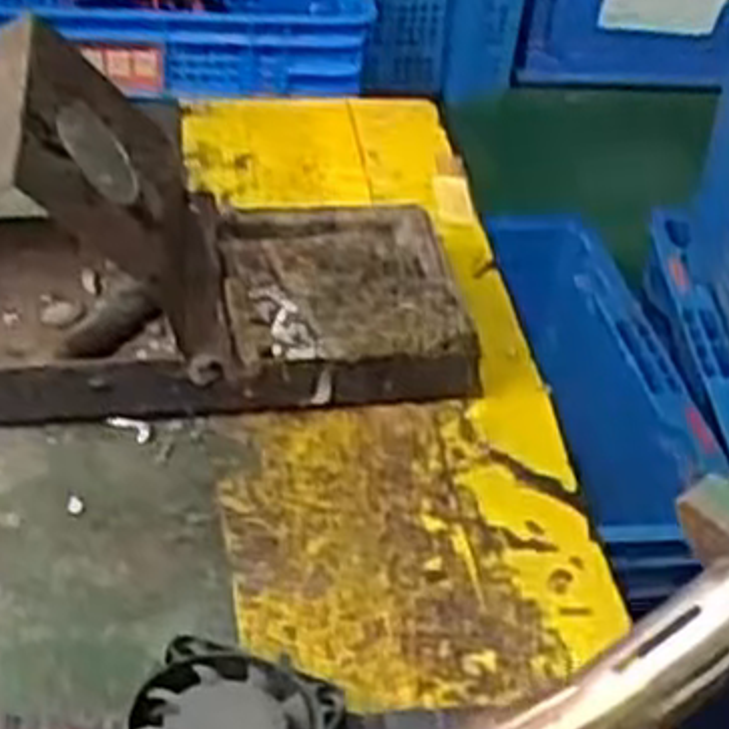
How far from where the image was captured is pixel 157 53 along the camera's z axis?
4.995 ft

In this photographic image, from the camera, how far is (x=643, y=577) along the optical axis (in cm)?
99.8

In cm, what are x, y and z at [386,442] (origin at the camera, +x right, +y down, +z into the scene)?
(0.6, 2.1, 39.1)

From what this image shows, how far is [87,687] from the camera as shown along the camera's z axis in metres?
0.318

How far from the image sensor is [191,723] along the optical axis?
297 mm

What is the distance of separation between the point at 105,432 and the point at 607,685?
0.702ft

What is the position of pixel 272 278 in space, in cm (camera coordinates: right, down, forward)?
(-2.6, -2.3, 41.6)

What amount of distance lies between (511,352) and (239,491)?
0.310ft

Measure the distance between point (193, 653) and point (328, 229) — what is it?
0.533 feet

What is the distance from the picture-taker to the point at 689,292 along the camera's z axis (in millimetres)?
1191

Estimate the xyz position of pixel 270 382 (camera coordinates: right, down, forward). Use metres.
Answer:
(-0.024, 0.005, 0.389)

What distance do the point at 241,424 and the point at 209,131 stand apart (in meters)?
0.147

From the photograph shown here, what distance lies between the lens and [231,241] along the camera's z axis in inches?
17.05

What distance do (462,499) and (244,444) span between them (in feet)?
0.192

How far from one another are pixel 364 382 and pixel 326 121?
15.3 cm

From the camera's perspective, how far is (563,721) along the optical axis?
0.196 m

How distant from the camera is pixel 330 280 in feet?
1.349

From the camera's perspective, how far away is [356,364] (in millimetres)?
388
